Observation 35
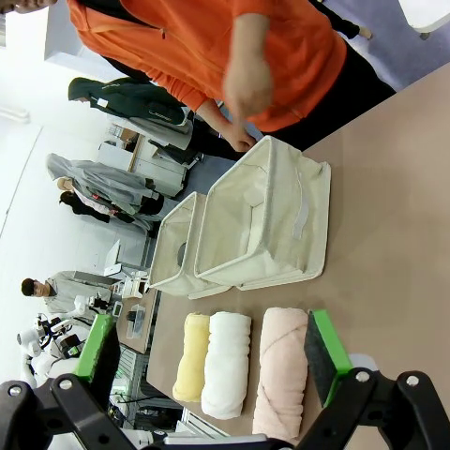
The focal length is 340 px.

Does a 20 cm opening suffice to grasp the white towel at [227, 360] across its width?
yes

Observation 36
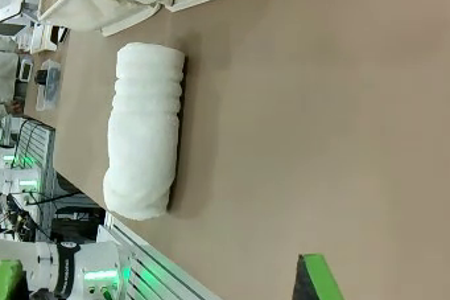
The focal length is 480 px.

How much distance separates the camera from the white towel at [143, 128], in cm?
55.1

